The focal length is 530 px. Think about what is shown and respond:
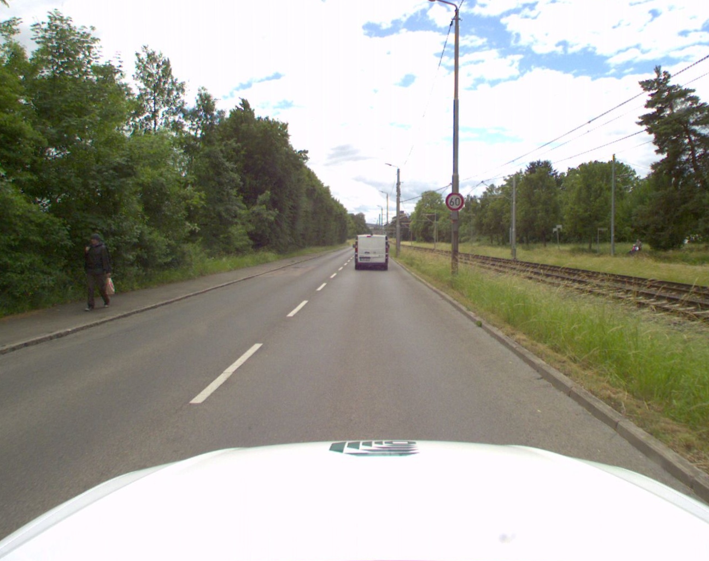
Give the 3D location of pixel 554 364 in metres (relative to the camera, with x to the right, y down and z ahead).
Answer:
(2.33, 0.95, 6.21)

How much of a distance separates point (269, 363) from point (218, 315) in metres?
5.04

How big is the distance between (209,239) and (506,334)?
25.7 meters

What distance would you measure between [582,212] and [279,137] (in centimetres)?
3018

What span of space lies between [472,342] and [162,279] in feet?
44.9

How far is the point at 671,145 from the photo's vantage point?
127 feet

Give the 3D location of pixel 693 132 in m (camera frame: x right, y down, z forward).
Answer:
(25.03, -10.80, 37.77)

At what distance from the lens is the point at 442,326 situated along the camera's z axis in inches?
379

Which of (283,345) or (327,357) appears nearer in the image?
(327,357)

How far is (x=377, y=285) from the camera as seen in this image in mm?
19186

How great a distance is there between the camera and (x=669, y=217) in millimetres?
37743

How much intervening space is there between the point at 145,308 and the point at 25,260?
2.76 metres

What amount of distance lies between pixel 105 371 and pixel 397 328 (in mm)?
4829

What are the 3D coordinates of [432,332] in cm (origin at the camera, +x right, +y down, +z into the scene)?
(133, 85, 903)

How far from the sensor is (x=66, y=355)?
7737mm

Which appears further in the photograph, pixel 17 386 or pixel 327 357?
pixel 327 357

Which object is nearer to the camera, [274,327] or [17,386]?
[17,386]

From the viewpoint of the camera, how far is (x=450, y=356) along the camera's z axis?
7.12 m

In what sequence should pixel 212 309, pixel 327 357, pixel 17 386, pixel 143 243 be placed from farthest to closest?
pixel 143 243 > pixel 212 309 > pixel 327 357 > pixel 17 386

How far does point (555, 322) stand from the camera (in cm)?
769

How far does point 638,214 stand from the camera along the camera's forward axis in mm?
39145

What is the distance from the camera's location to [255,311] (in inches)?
477

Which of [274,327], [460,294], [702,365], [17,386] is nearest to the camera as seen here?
[702,365]
